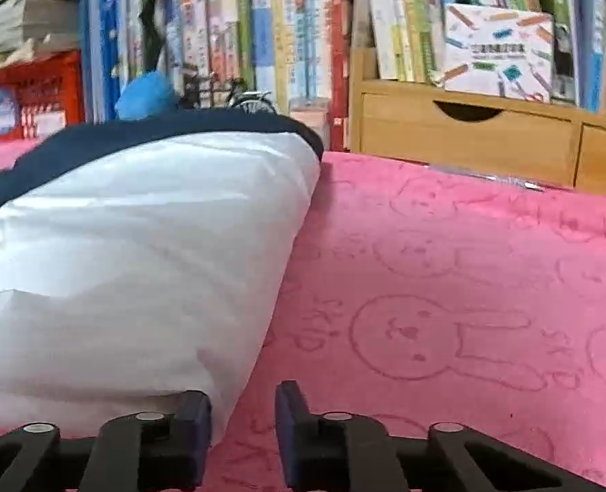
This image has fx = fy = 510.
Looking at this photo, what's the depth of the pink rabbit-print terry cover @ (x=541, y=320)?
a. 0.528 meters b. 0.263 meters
b
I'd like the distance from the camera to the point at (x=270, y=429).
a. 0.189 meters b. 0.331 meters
a
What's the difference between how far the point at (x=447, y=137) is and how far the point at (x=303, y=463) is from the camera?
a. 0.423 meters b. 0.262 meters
a
